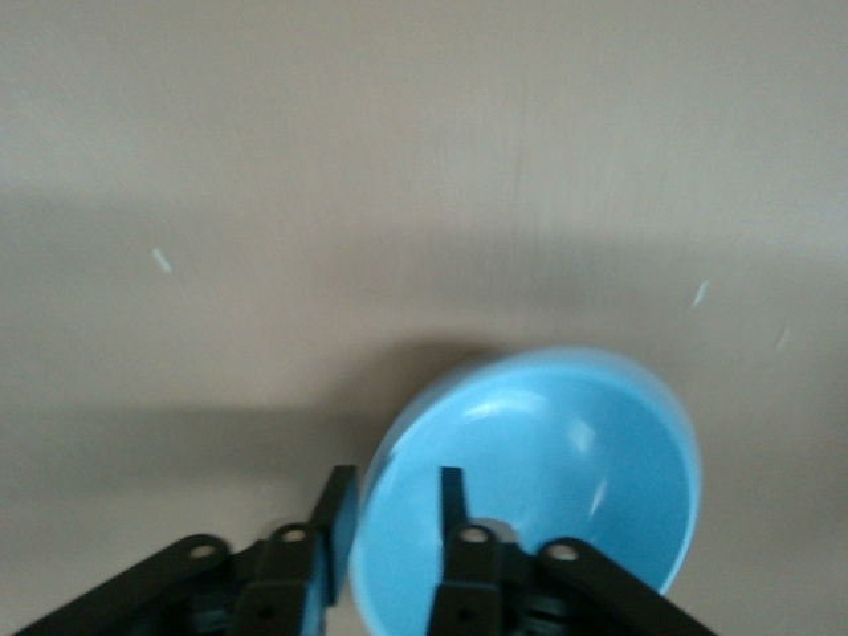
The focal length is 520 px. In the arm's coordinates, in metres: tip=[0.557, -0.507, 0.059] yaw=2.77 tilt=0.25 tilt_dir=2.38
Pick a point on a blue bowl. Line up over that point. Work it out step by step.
Blue bowl: at (573, 444)
Spot straight below the gripper: (385, 485)
Gap right in the image ≈ 0.078 m
Gap up in the image ≈ 0.004 m
Image right, in the arm's axes = (cos(yaw), sin(yaw)) = (cos(2.77), sin(2.77)) = (-0.932, 0.363)
Image up, in the arm's axes = (-sin(yaw), cos(yaw)) = (-0.363, -0.932)
Move = gap right × image right + gap up × image up = 0.078 × (-0.932, 0.363) + 0.004 × (-0.363, -0.932) = (-0.074, 0.025) m
New position = tip + move = (0.557, -0.507) + (-0.074, 0.025) = (0.483, -0.482) m
Length of the move = √((-0.074)² + 0.025²) = 0.078 m
Lined up before the move (within 0.02 m)? 0.078 ≥ 0.02, so no
